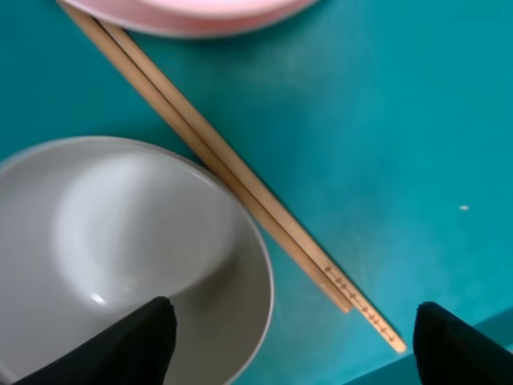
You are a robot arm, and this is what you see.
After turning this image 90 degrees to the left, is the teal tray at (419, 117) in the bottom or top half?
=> Top.
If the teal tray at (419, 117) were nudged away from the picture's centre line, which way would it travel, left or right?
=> Right.
